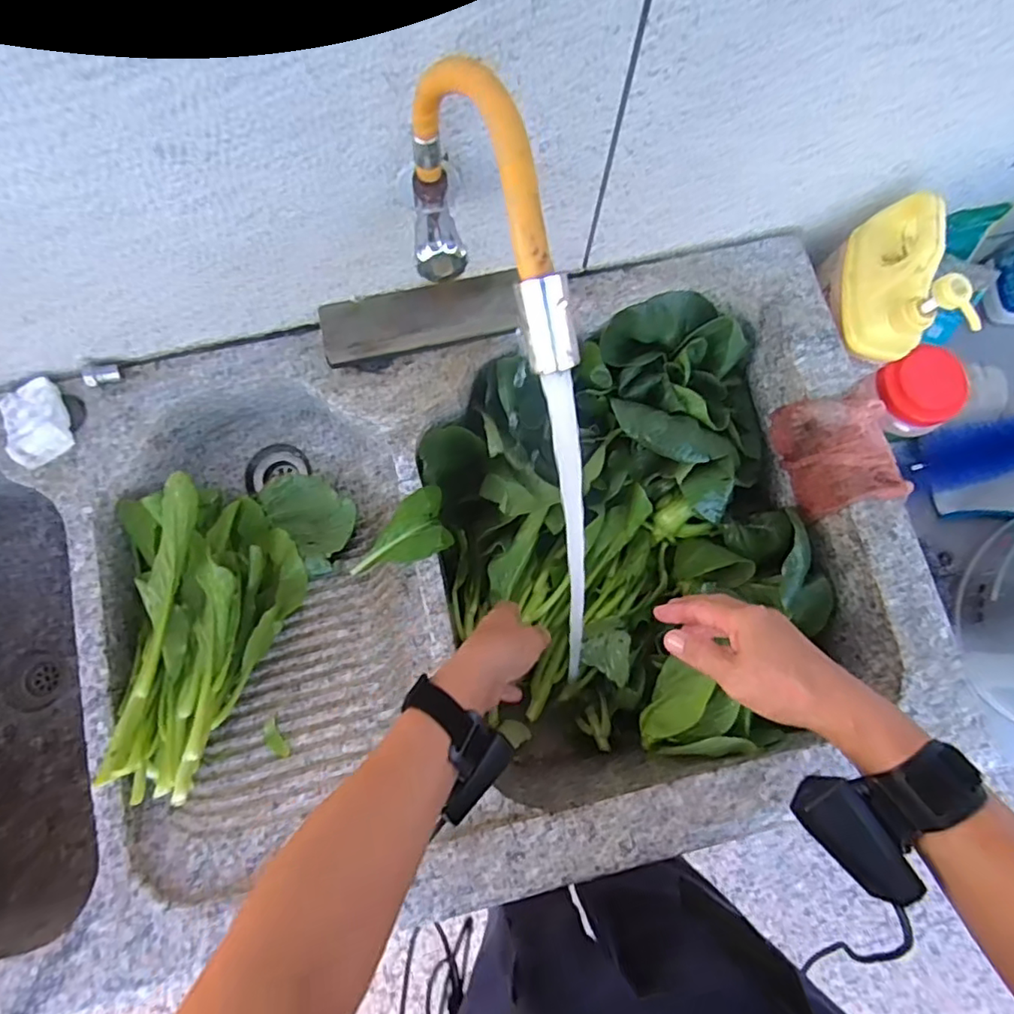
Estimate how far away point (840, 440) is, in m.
0.548
